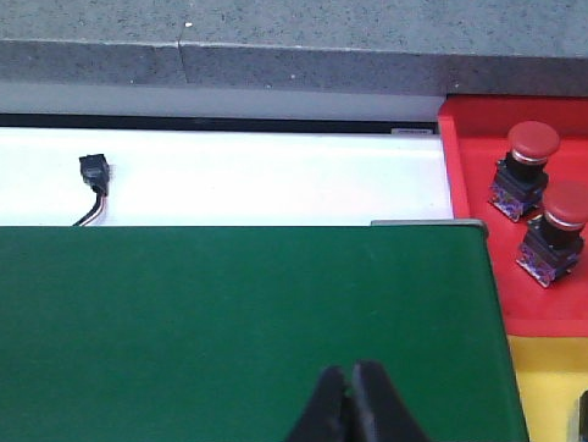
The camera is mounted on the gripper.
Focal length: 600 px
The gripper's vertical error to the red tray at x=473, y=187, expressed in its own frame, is 62mm down.
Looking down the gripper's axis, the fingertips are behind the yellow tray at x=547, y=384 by 248mm.
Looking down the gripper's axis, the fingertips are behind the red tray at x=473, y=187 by 405mm.
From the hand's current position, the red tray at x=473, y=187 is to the right.
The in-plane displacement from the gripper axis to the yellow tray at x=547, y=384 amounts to 128mm right and 156mm down.
